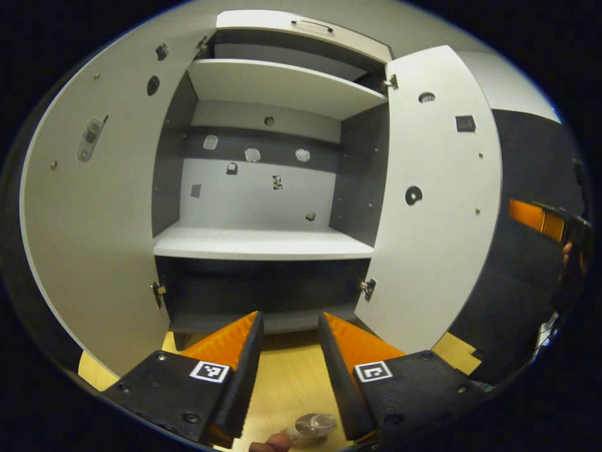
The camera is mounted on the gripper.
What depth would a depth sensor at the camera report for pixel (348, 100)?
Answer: 0.443 metres.
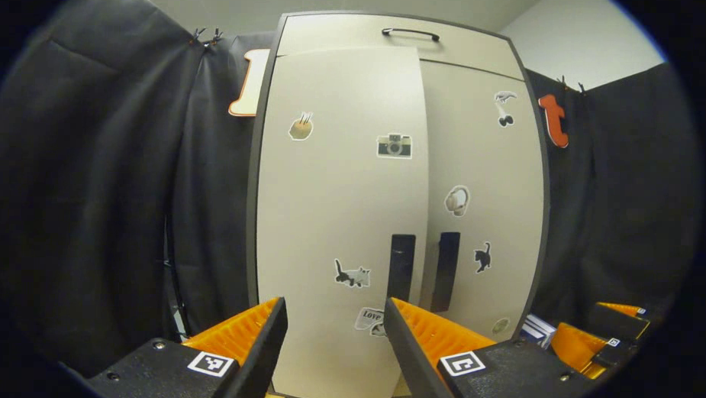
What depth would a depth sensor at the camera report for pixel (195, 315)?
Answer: 0.610 metres.
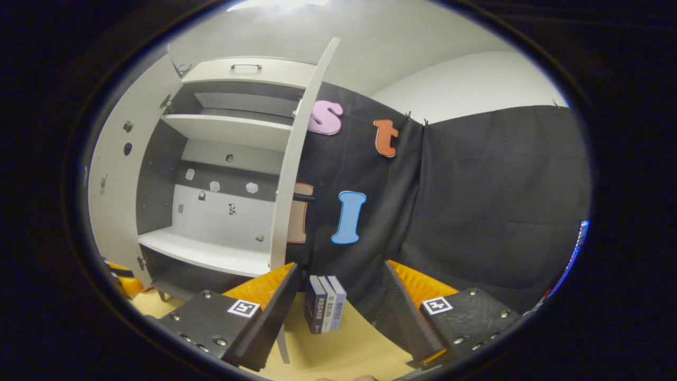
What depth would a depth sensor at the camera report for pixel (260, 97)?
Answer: 0.462 metres.
